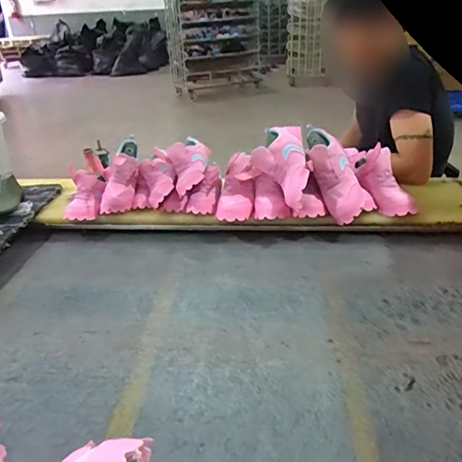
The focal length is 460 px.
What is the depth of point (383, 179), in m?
1.127
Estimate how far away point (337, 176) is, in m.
1.132
